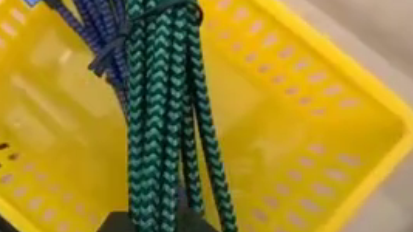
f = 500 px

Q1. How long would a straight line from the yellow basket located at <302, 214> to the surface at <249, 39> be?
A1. About 6.7 centimeters, straight-line.

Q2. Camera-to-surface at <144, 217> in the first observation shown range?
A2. I'd estimate 9.6 centimeters.

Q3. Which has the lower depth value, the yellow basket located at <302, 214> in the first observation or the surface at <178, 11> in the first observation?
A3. Pretty sure it's the surface at <178, 11> in the first observation.

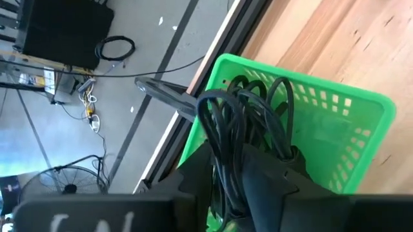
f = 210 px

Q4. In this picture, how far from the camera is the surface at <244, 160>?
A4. 9.7 centimeters from the camera.

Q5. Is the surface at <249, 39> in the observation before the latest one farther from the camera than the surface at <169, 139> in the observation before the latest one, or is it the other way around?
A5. The surface at <249, 39> in the observation before the latest one.

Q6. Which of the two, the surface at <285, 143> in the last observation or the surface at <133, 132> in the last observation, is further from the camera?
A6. Farther: the surface at <133, 132> in the last observation

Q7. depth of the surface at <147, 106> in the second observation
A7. Approximately 159.5 centimeters.

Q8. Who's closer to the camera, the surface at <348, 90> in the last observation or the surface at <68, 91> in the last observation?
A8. The surface at <348, 90> in the last observation is closest.

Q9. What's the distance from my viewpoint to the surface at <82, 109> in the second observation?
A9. The camera is 219.9 centimeters from the surface at <82, 109> in the second observation.

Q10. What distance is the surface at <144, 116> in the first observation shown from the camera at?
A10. 10.0 centimeters.

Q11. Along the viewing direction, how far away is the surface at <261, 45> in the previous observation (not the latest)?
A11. Somewhere near 19.7 centimeters.

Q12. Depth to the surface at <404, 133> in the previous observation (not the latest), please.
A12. Maybe 17.7 centimeters.

